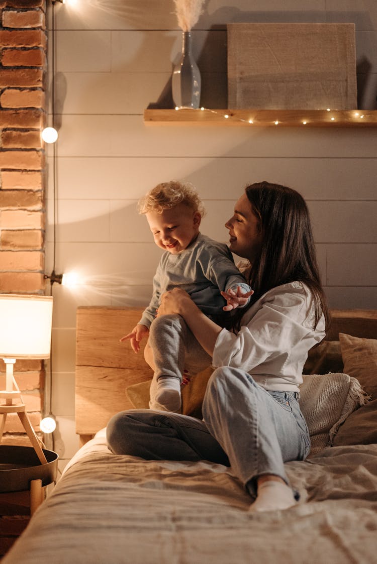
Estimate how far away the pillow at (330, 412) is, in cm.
178.2
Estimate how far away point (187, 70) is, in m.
2.471
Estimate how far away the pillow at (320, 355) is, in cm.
208.8
